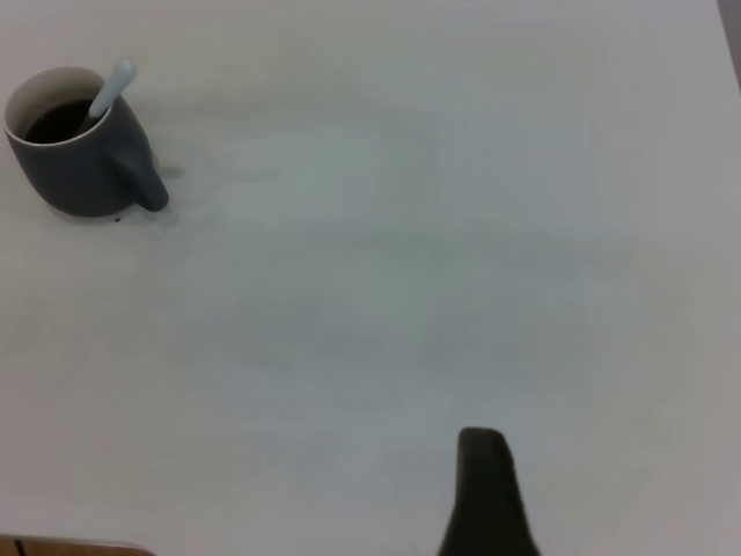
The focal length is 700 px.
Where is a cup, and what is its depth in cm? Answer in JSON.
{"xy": [74, 174], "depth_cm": 53.4}
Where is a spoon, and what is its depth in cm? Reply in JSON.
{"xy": [115, 86], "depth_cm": 50.9}
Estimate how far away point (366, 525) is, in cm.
45.6
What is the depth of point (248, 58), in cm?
66.7
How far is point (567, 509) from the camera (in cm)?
45.9
